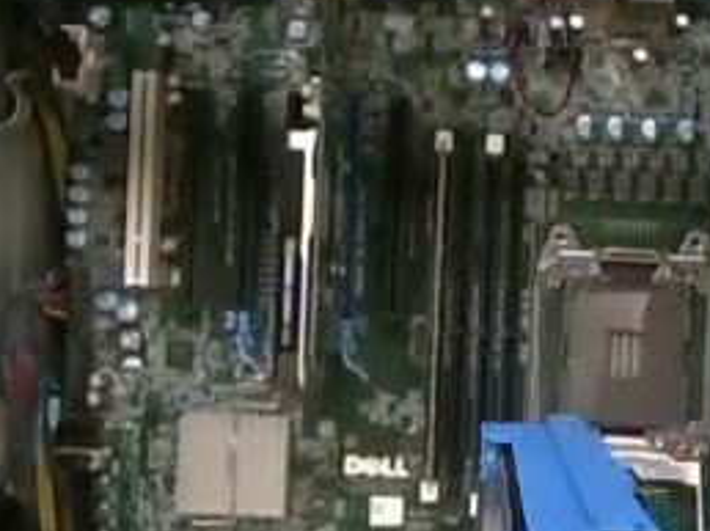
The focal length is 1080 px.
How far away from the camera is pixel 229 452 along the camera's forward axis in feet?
1.449

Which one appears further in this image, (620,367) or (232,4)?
(232,4)

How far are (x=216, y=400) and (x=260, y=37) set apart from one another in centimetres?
15.0

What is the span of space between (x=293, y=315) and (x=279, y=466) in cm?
8.9

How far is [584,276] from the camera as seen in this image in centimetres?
43.2

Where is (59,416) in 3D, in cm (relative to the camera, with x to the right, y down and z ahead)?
(-11.7, 6.1, 44.4)

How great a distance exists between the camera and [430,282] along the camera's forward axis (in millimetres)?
439

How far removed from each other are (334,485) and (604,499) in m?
0.323

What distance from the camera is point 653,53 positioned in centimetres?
43.5

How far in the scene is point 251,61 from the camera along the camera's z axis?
456mm

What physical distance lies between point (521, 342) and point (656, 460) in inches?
2.86

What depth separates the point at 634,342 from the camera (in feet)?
1.410

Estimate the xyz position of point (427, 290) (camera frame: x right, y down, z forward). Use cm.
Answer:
(3.0, 1.0, 44.0)

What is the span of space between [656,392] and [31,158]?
265 millimetres

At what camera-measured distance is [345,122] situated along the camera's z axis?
1.438 feet

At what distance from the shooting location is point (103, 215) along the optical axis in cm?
45.6

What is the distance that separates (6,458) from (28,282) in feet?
0.226

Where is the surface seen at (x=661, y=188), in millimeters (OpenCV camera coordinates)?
(125, -31, 431)

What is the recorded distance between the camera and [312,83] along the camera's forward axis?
38.7cm
